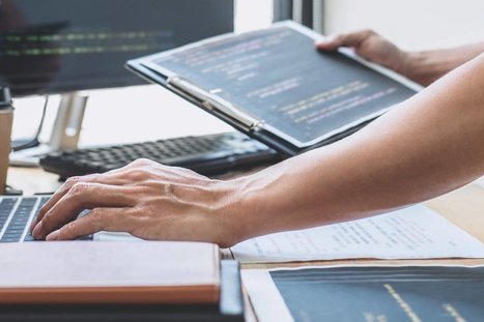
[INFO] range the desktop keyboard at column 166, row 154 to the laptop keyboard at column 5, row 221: 28.8 centimetres.
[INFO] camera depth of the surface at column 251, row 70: 132.3 centimetres.
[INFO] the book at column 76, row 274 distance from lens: 80.4 centimetres.
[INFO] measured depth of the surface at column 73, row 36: 141.5 centimetres.
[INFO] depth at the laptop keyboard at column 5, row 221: 106.5 centimetres.
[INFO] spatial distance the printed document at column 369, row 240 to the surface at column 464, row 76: 20.1 centimetres.
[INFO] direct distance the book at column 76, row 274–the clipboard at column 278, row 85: 53.7 centimetres.
